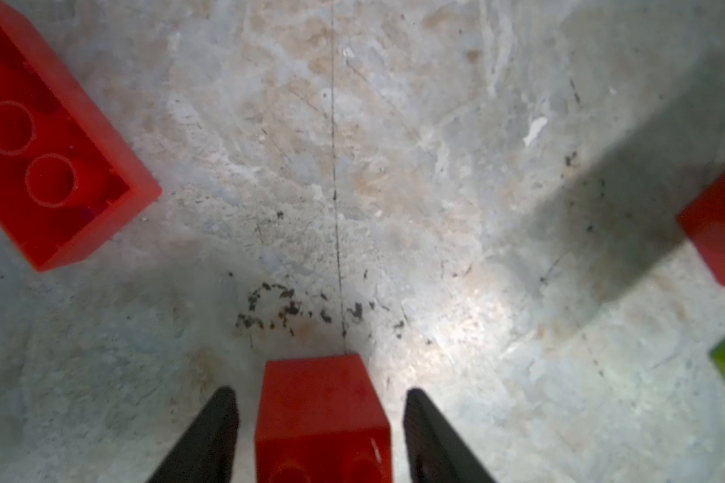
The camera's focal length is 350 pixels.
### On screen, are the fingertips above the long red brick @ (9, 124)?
No.

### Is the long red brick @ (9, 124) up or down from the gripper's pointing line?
Up.

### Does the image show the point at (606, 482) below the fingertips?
Yes.

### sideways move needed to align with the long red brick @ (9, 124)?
Left 7.5 cm.

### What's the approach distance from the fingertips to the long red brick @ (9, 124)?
2.1 cm.

